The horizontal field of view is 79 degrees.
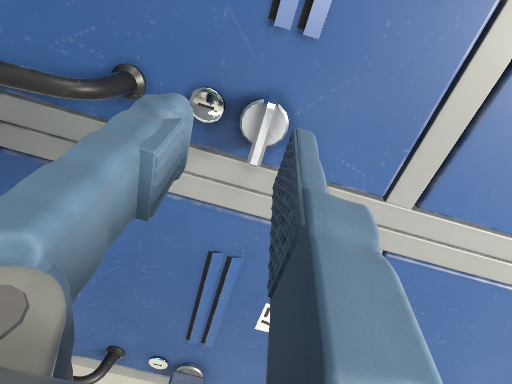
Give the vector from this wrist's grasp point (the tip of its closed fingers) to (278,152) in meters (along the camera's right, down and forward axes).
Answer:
(0.003, -0.010, 0.060)

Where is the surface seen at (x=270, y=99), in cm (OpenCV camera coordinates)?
(0.8, -5.0, 16.7)

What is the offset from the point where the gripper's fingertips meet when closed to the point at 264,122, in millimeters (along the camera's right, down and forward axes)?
(-7, -21, 21)

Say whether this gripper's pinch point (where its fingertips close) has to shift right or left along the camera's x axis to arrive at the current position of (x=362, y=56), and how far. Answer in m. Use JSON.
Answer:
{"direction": "right", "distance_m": 0.047}

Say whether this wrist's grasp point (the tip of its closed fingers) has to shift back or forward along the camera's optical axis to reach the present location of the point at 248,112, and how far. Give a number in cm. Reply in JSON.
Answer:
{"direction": "forward", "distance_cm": 4.1}

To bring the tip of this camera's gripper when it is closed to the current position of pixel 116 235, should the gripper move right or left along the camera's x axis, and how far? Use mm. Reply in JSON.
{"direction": "left", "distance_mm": 53}

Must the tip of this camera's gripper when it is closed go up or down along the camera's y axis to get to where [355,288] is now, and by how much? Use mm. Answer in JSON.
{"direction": "down", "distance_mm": 34}

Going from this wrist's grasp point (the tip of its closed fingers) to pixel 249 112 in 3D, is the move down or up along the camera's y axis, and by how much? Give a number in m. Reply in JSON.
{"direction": "up", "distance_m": 0.031}

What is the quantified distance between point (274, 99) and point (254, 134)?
0.023 m

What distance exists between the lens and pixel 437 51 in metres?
0.165

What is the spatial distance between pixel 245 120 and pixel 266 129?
0.025 metres

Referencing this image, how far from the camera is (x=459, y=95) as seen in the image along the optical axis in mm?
176

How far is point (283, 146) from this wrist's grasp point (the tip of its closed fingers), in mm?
60

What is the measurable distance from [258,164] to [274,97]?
38 mm

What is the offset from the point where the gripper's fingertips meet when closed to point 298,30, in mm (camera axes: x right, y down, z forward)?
(11, -70, 22)

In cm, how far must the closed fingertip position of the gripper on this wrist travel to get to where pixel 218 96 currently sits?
6.7

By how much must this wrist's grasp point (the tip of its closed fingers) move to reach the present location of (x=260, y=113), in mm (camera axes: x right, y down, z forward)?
(-9, -28, 31)

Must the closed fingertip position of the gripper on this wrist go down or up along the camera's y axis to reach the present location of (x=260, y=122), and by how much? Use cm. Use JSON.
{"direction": "up", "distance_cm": 2.2}

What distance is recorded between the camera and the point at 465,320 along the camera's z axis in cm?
27.2

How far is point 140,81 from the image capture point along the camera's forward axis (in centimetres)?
18.3
